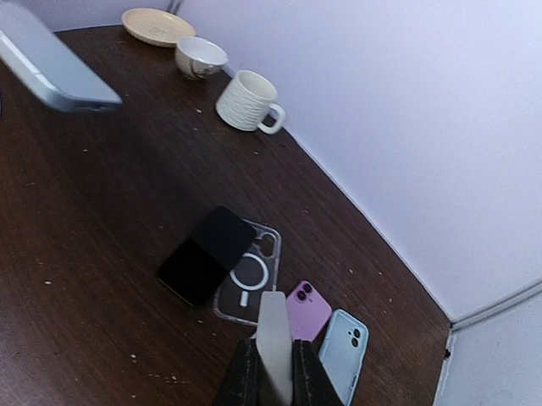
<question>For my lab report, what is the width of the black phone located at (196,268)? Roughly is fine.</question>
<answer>7 centimetres</answer>
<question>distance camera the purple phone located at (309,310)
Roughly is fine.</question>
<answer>39 centimetres</answer>
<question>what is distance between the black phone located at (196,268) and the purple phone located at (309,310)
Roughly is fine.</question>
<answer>17 centimetres</answer>
